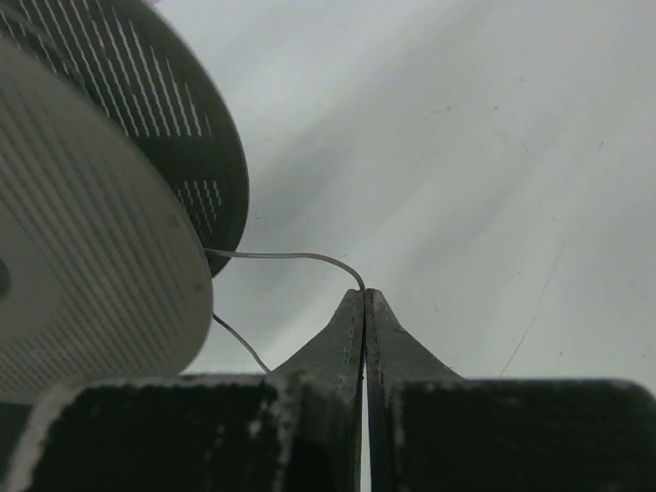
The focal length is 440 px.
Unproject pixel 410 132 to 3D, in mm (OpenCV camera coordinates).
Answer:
(83, -114, 438)

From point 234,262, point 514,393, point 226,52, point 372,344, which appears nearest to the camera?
point 514,393

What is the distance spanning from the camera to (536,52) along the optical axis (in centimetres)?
46.2

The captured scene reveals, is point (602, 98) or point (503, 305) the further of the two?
point (602, 98)

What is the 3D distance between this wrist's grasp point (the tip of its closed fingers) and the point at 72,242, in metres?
0.098

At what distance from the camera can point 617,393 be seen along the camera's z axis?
32mm

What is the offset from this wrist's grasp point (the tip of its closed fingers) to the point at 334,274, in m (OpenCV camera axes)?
(-0.006, 0.006, 0.223)

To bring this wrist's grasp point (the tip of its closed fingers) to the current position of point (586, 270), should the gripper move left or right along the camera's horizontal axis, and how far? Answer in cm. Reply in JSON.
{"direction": "right", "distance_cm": 18.9}

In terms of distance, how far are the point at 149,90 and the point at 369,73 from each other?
366 mm

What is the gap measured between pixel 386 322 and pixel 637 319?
0.934 feet

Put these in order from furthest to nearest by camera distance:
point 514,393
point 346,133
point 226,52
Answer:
point 226,52 → point 346,133 → point 514,393

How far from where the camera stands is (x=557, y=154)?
38.8cm

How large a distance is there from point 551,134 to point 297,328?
29.6 cm

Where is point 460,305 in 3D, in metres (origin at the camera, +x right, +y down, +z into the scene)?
(0.103, 0.047, 0.334)

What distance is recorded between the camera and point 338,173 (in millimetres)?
429

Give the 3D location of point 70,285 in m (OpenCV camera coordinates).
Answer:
(-0.092, 0.014, 0.165)

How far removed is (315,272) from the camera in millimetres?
377

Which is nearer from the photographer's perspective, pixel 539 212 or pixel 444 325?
pixel 444 325

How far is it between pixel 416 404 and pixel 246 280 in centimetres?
36.2

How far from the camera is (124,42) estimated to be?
16.7cm

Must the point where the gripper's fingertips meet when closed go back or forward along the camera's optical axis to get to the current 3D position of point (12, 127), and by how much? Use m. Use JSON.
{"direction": "back", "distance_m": 0.026}

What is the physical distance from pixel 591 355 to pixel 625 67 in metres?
0.316

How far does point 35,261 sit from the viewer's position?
159mm

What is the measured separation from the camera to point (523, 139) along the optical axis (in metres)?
0.404

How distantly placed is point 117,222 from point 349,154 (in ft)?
1.048

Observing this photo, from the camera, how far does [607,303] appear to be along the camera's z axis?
0.309 m
